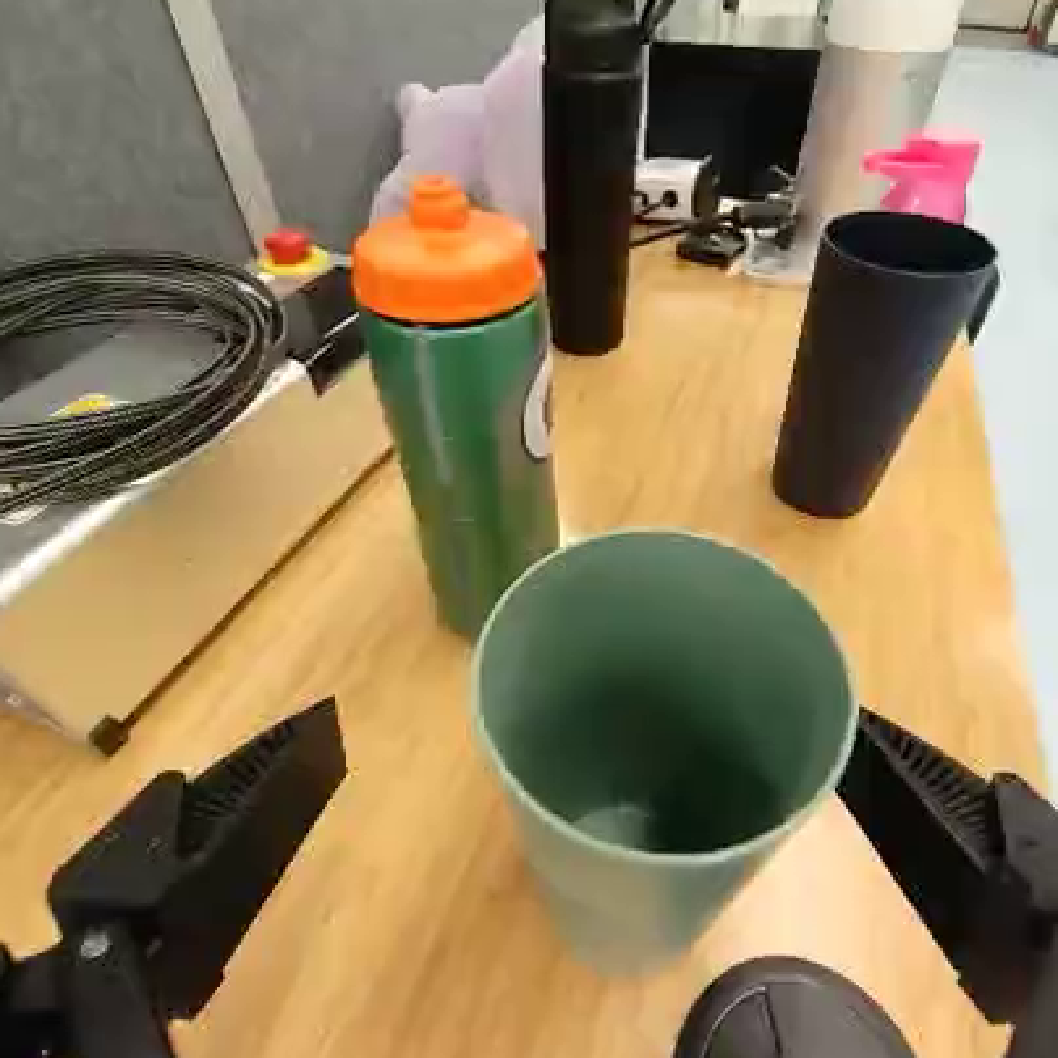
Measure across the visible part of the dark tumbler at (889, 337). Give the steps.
Physical span ≈ 17.4 cm
Edges: (850, 514), (917, 215)
Apparent span = √((917 − 850)² + (514 − 215)²) = 306 px
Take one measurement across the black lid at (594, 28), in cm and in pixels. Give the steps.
Physical span ≈ 6.0 cm
Edges: (546, 28), (640, 28)
Apparent span = 640 − 546 = 94 px
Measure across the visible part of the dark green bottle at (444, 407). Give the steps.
Physical span ≈ 6.5 cm
Edges: (388, 420), (549, 384)
Apparent span = √((549 − 388)² + (420 − 384)²) = 165 px
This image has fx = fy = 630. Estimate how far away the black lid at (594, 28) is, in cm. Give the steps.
Depth = focal length × physical span / apparent span = 630 × 6.0 / 94 = 40.2 cm
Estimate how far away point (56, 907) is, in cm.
10.2
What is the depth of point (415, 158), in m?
0.618
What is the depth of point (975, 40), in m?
6.301
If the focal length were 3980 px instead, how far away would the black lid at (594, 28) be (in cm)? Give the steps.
Depth = focal length × physical span / apparent span = 3980 × 6.0 / 94 = 254.0 cm
